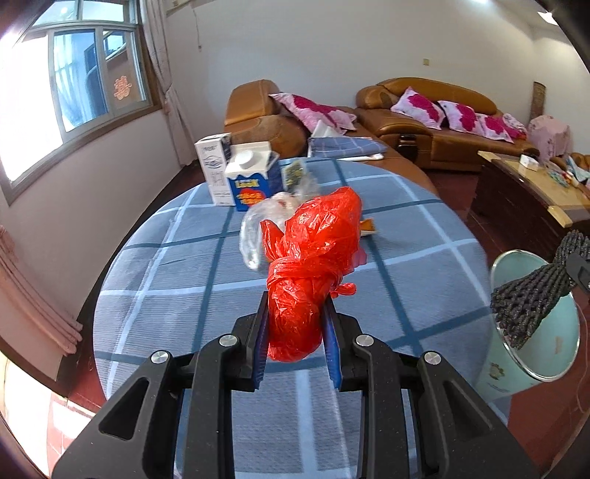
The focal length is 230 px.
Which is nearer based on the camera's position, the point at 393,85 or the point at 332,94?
the point at 393,85

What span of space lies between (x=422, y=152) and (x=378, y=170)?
5.046ft

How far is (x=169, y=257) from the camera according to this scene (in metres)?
0.311

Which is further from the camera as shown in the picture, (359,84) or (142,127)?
(359,84)

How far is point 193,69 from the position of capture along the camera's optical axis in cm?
175.2

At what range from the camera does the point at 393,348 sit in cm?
17.2

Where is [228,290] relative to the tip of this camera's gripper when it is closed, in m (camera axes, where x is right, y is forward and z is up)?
(-0.077, 0.124, -0.021)

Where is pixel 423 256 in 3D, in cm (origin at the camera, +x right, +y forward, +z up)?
(15.7, 24.7, -1.7)

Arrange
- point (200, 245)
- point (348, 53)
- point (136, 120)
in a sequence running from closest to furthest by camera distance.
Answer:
point (200, 245)
point (136, 120)
point (348, 53)

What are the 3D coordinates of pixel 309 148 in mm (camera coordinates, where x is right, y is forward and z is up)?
(75, 1106, 487)

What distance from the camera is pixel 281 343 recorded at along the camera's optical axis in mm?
95

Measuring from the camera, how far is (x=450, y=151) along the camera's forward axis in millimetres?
1491

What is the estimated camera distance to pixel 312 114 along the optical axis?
121.9cm

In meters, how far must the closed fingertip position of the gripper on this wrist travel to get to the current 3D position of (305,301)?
0.035

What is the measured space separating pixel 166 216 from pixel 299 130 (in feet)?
3.363

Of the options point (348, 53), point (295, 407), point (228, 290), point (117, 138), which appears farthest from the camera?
point (348, 53)

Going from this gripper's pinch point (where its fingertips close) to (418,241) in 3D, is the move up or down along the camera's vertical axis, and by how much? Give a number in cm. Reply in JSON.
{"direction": "up", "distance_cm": 3.7}

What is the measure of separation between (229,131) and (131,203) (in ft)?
3.392

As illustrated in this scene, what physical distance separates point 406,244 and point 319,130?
1142 mm

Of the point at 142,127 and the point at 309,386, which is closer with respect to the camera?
the point at 309,386

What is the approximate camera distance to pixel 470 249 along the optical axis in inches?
9.26

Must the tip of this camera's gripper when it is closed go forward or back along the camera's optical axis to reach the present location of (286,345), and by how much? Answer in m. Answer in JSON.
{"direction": "back", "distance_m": 0.036}

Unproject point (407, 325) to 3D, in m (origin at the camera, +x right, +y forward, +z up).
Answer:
(0.106, 0.186, -0.078)

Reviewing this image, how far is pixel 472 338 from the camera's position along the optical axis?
0.503 ft

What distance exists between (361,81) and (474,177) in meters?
1.540

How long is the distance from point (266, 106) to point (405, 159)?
826 mm

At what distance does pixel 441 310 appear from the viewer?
0.615ft
